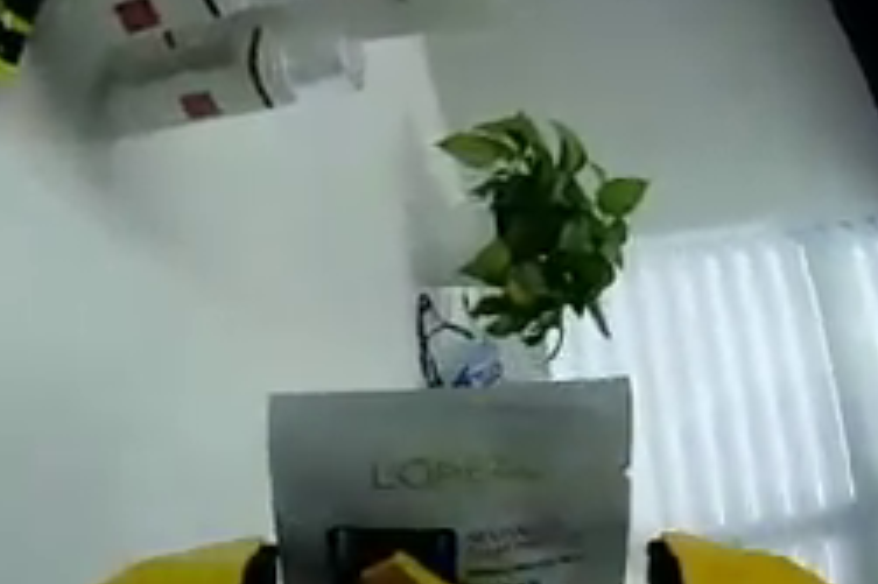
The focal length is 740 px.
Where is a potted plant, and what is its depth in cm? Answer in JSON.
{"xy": [554, 208], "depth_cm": 112.6}
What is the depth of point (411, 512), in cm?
11.9
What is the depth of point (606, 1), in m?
3.220
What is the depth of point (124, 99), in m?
0.300
